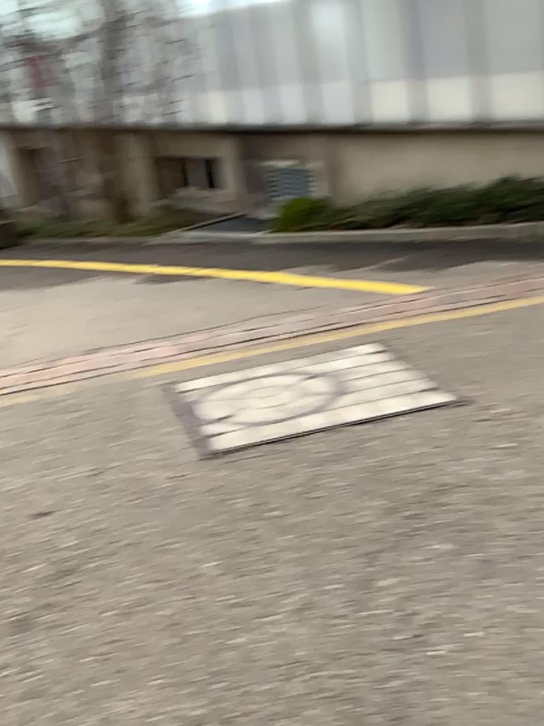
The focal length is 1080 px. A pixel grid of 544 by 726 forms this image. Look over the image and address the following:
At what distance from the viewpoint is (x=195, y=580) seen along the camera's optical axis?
3318mm

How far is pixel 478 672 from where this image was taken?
2634mm

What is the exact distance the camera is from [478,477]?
12.4 feet

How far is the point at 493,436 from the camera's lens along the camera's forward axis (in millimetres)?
4138

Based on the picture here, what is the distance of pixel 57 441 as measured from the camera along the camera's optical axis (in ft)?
15.5

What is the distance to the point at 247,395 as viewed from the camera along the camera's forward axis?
16.3ft

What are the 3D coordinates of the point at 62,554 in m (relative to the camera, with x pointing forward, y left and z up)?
(3.62, 0.70, -0.64)

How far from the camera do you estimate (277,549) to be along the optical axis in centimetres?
345

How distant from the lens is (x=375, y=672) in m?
2.70

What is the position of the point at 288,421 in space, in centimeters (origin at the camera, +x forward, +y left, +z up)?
(456, -7, -25)

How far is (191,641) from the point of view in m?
2.97
